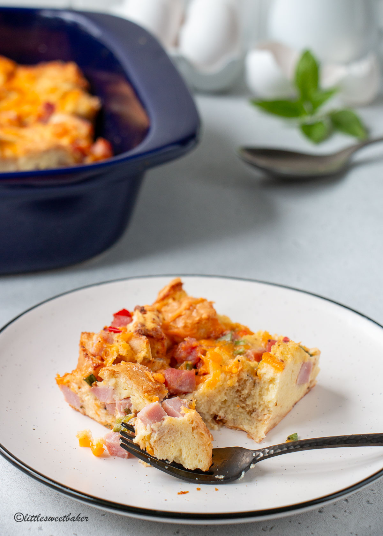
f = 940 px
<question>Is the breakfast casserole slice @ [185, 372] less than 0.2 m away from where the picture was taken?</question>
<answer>nope</answer>
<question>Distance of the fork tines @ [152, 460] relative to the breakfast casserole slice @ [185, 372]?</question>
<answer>about 0.047 m</answer>
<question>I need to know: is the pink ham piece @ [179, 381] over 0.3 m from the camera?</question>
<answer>yep</answer>
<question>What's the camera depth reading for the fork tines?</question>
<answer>about 0.384 m</answer>
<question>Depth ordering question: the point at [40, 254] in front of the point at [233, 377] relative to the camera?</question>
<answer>nope</answer>
